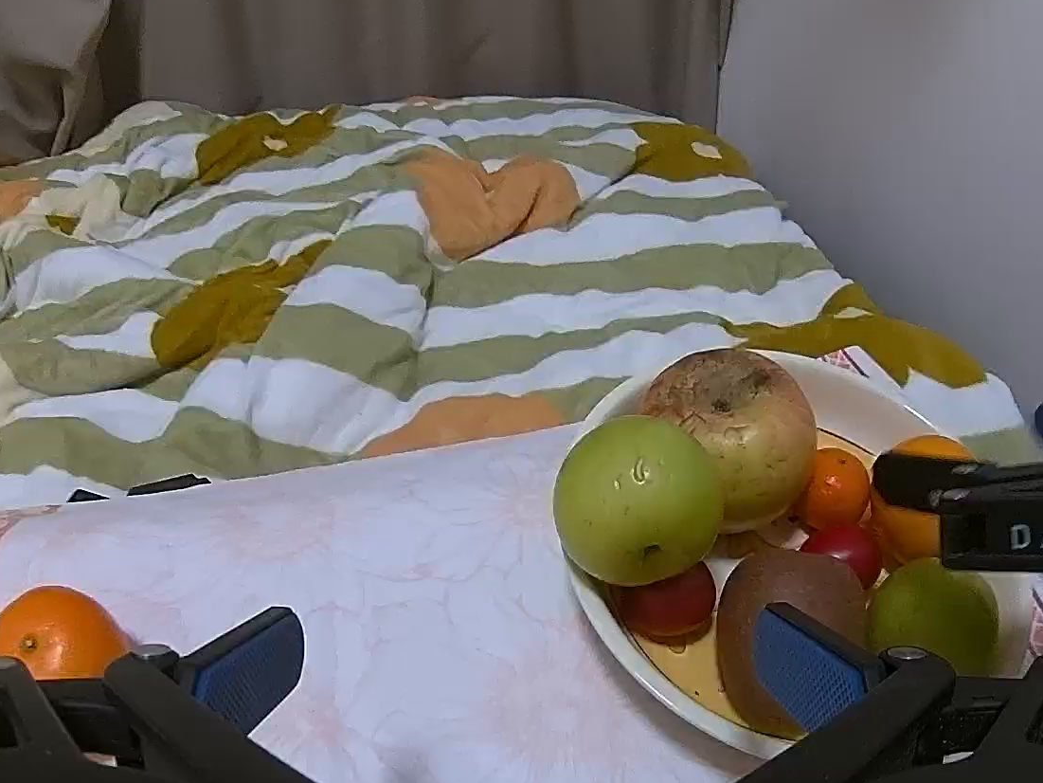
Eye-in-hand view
Query: To start with the rightmost of the two items in the image, which should the arm pick up, the brown kiwi or the green apple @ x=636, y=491?
Result: The brown kiwi.
Query: To move the view from the green apple over to the brown kiwi, should the frame pan left or right?
Result: Right.
